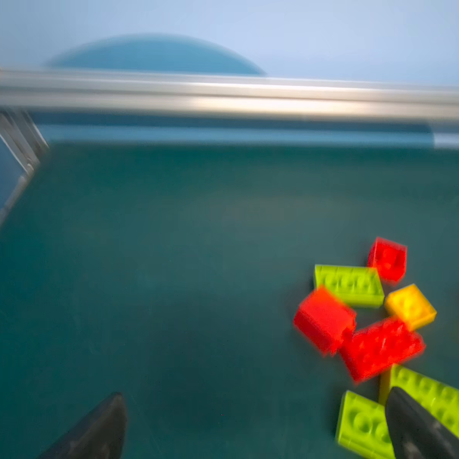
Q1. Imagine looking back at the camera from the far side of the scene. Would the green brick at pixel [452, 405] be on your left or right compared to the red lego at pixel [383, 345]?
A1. left

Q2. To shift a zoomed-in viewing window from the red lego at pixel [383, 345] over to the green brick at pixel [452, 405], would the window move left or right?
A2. right

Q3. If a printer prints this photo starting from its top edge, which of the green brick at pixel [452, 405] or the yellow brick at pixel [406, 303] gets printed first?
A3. the yellow brick

